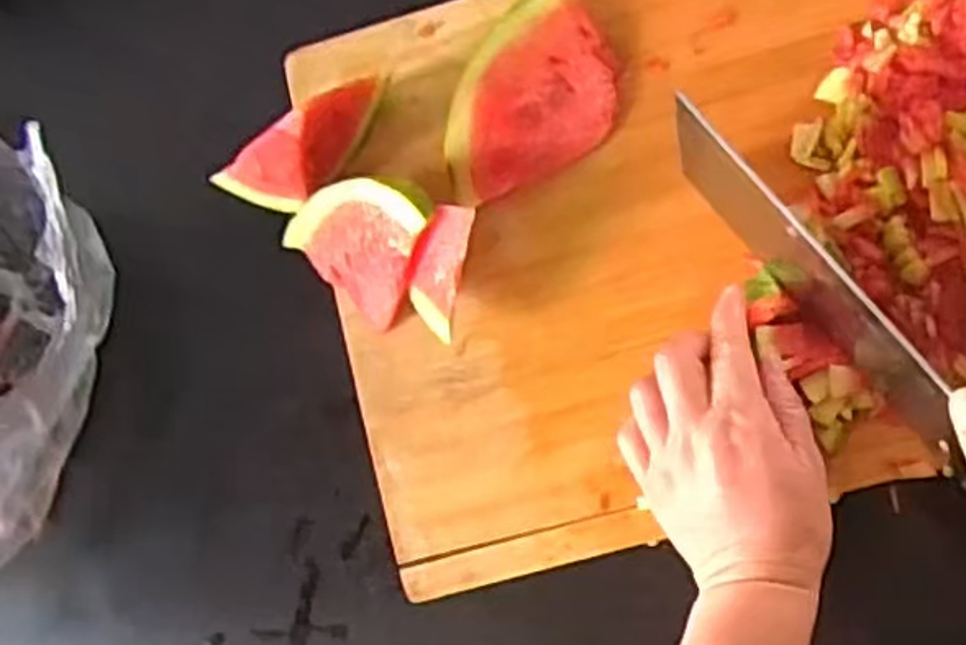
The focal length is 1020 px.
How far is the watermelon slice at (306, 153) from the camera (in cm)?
50.8
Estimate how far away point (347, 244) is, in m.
0.481
